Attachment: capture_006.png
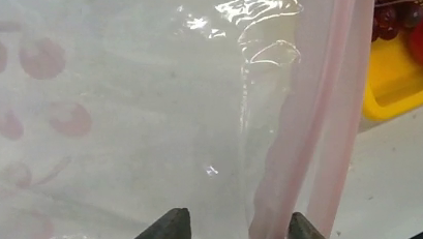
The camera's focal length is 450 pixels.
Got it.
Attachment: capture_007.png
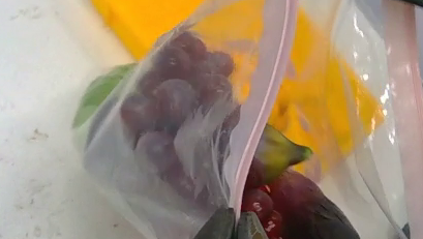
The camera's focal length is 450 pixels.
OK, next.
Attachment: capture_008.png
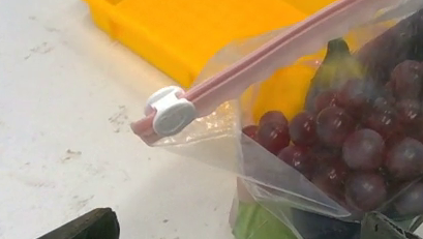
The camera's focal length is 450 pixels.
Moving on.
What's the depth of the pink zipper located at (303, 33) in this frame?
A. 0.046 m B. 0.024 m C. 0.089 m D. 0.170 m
D. 0.170 m

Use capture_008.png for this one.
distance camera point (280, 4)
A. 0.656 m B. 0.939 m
A. 0.656 m

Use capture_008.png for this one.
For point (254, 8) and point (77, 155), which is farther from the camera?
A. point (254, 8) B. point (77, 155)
A. point (254, 8)

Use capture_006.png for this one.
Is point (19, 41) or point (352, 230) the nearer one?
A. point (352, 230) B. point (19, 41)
B. point (19, 41)

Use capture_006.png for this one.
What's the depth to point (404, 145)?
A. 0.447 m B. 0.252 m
A. 0.447 m

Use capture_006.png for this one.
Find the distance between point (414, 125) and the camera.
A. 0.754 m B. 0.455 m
B. 0.455 m

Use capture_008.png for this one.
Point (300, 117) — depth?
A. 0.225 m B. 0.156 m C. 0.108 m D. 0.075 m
A. 0.225 m

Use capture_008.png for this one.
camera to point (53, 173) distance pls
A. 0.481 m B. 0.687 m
A. 0.481 m

